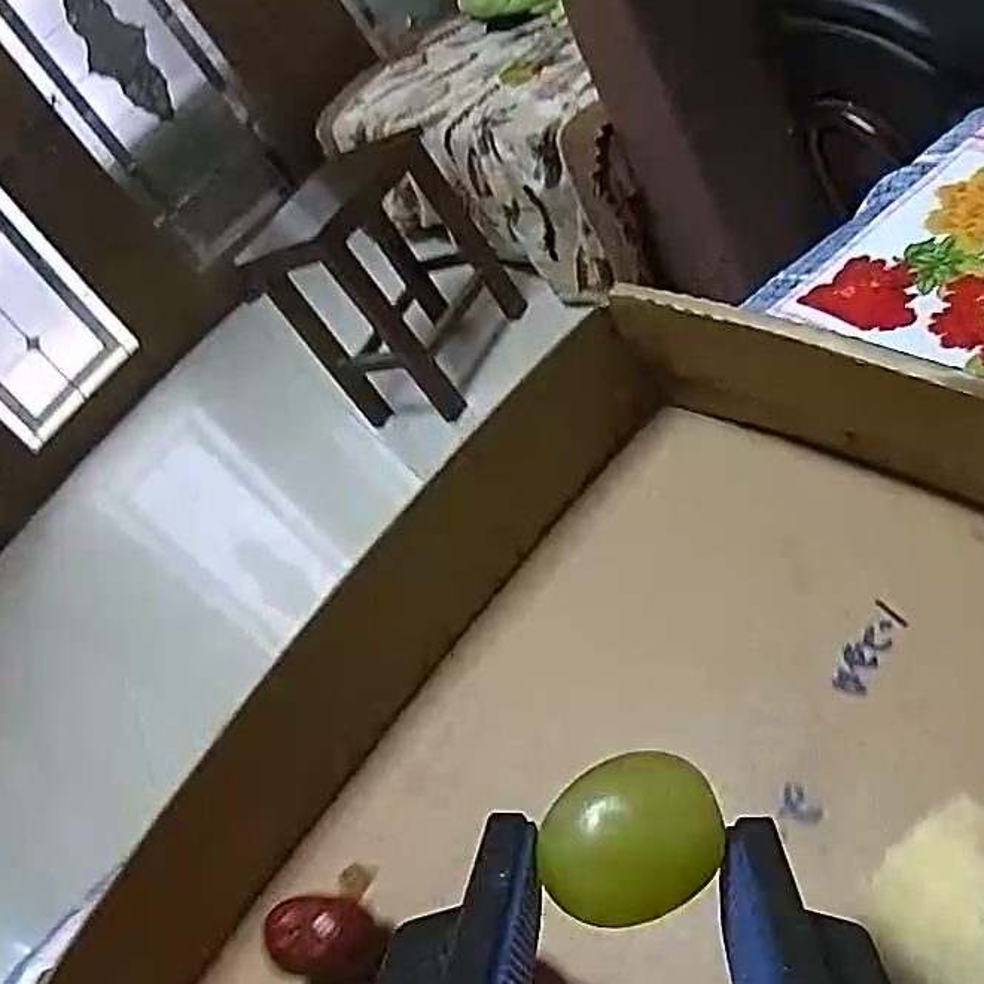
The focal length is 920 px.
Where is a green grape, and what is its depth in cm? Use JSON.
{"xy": [631, 841], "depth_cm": 11.3}
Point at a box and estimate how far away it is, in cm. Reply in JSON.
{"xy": [837, 572], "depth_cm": 20.4}
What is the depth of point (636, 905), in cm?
11.5
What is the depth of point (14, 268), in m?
2.219
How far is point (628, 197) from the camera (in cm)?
138.3
